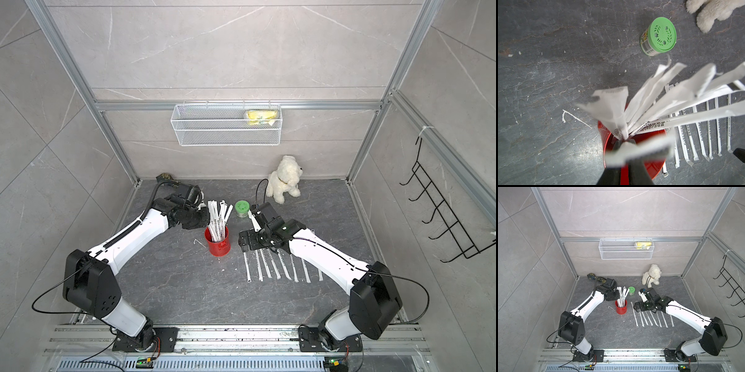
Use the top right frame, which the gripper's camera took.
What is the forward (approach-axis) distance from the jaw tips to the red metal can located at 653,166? About 2.5cm
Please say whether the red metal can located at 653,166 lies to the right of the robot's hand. Yes
